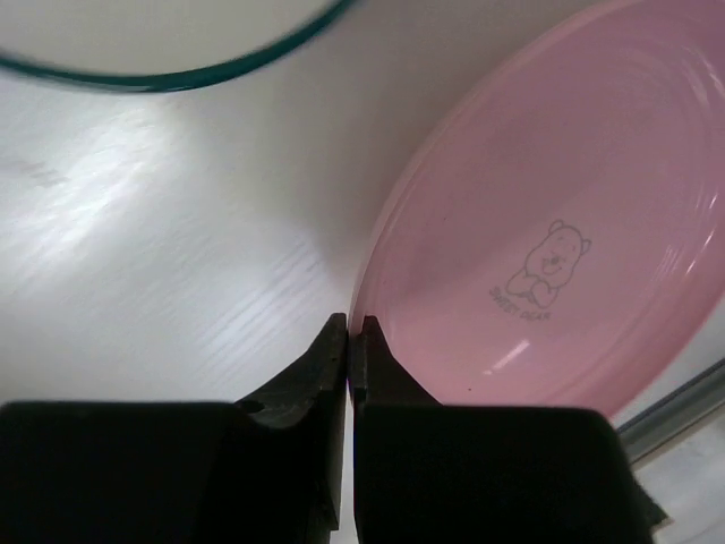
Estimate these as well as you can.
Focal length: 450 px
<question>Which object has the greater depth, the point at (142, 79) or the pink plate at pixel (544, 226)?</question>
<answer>pink plate at pixel (544, 226)</answer>
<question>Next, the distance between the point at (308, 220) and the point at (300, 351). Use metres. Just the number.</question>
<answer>0.066</answer>
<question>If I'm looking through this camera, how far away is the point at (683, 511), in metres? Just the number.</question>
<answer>0.375</answer>
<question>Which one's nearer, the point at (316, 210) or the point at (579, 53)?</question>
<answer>point at (579, 53)</answer>
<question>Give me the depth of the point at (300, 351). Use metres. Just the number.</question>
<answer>0.206</answer>
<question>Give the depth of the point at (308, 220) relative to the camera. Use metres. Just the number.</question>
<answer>0.173</answer>
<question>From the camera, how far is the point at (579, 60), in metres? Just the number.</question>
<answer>0.132</answer>
